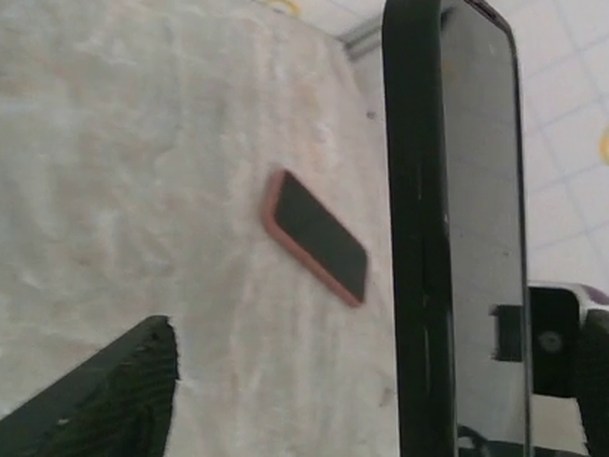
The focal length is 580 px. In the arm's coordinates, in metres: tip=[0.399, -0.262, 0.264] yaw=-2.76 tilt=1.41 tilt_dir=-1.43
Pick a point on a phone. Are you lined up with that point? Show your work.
Phone: at (300, 223)
Where the gripper would land if it went straight down: (376, 344)
Offset right in the image: about 0.232 m, after correcting for the viewing angle (in raw pixels, the point is left of the landing spot)
Offset up in the image: about 0.288 m
Image right, in the arm's axes = (cos(yaw), sin(yaw)) = (cos(-2.76), sin(-2.76)) = (-0.928, -0.372)
Image up, in the arm's axes = (-sin(yaw), cos(yaw)) = (0.372, -0.928)
Move = offset right * image right + offset up * image up = 0.232 * (-0.928, -0.372) + 0.288 * (0.372, -0.928) = (-0.108, -0.354) m
Target = tip + move = (0.399, -0.262) + (-0.108, -0.354) = (0.291, -0.616) m
Distance to move = sqrt((-0.108)^2 + (-0.354)^2) = 0.370 m
Lined up (within 0.02 m)? 0.370 >= 0.02, so no
